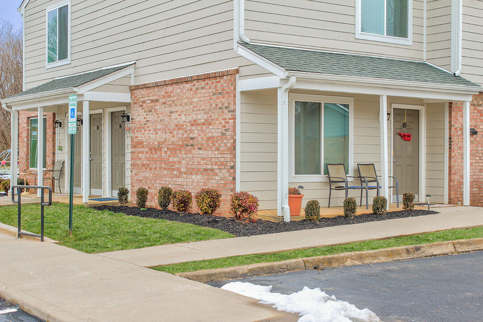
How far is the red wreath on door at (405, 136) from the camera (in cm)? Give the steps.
Edge pixels: (397, 134), (411, 136)
Physical span ≈ 35.7 cm
Span in pixels = √((411 - 397)² + (136 - 134)²) = 14 px
Focal length ≈ 550 px
Distance = focal length × physical span / span in pixels = 550 × 35.7 / 14 = 1402.5 cm
